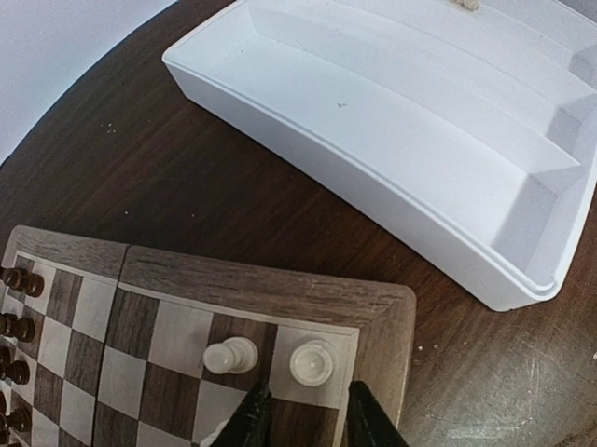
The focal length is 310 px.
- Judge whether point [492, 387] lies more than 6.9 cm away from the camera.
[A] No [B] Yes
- [B]
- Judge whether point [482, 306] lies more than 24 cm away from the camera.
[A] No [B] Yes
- [A]
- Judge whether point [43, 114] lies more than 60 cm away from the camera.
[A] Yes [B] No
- [B]
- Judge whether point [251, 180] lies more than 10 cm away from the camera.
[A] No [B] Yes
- [B]
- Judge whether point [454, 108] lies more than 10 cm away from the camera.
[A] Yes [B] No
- [A]
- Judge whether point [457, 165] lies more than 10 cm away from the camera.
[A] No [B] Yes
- [B]
